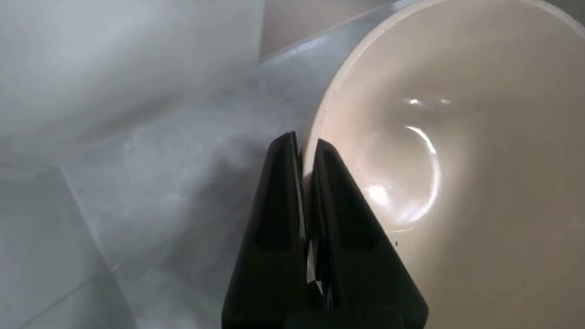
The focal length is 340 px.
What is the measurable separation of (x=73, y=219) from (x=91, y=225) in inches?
1.37

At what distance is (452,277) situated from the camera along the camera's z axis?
15.8cm

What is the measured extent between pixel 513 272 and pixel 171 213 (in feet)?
2.090

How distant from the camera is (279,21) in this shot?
615 mm

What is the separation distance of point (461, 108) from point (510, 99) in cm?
2.0

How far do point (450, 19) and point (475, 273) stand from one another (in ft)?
0.360

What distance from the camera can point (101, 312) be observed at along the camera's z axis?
1.938 feet

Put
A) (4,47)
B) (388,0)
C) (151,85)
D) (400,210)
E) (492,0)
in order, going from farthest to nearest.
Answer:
(388,0), (151,85), (4,47), (400,210), (492,0)

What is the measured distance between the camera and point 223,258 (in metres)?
0.706

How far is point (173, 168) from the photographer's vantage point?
0.685 metres

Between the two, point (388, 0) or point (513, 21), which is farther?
point (388, 0)

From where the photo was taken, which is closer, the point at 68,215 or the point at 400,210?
the point at 400,210

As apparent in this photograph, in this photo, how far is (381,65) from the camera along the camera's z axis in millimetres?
135

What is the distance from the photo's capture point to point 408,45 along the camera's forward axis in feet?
0.428

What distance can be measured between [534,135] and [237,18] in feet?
1.086

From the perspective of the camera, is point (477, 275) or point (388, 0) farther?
point (388, 0)

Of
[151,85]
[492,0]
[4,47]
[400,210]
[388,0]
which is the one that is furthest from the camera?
[388,0]

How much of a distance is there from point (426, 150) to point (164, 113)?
0.557 metres

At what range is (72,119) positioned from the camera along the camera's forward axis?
0.441m

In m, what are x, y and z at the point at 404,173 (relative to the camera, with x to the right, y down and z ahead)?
(0.055, 0.005, 0.169)

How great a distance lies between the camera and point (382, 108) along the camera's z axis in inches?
6.21

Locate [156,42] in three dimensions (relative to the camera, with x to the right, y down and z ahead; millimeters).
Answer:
(-145, -130, 354)

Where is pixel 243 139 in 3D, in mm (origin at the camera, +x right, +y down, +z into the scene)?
(-102, -53, 709)
